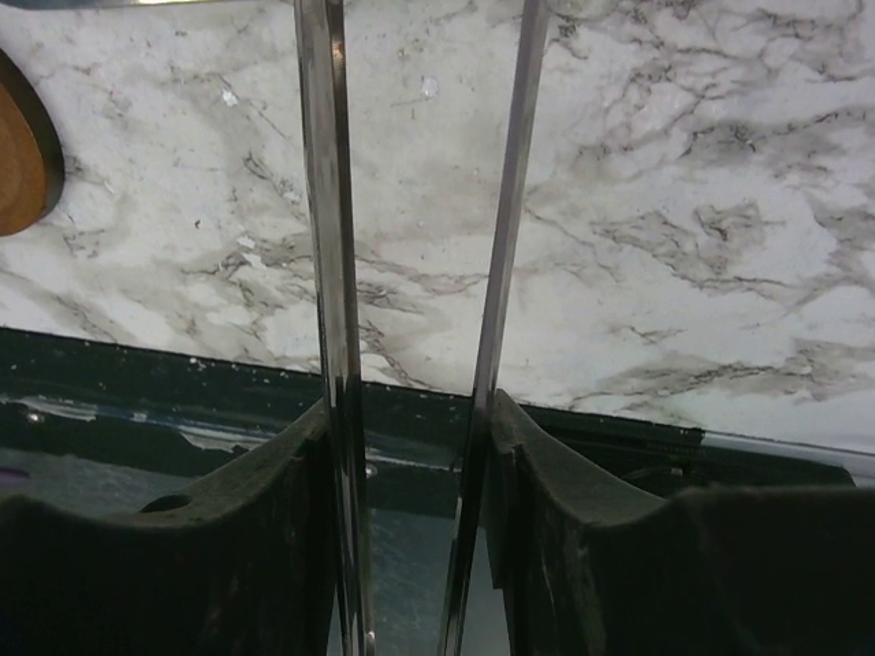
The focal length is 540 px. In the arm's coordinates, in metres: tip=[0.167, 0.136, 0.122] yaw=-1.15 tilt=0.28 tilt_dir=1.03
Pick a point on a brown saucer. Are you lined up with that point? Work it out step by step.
Brown saucer: at (32, 157)
Where the gripper would land: (461, 220)
Error right in the image ≈ -0.189 m
Error up in the image ≈ 0.023 m
Image right, in the arm's axes = (cos(yaw), sin(yaw)) = (cos(-1.15), sin(-1.15)) = (0.408, -0.913)
Image up, in the arm's axes = (-sin(yaw), cos(yaw)) = (0.913, 0.408)
Move = error right · image right + error up · image up = -0.189 · (0.408, -0.913) + 0.023 · (0.913, 0.408) = (-0.056, 0.182) m
Goal = tip + move = (0.167, 0.136) + (-0.056, 0.182) = (0.111, 0.318) m
Length of the move = √((-0.056)² + 0.182²) = 0.190 m
Lined up (within 0.02 m)? 0.190 ≥ 0.02, so no
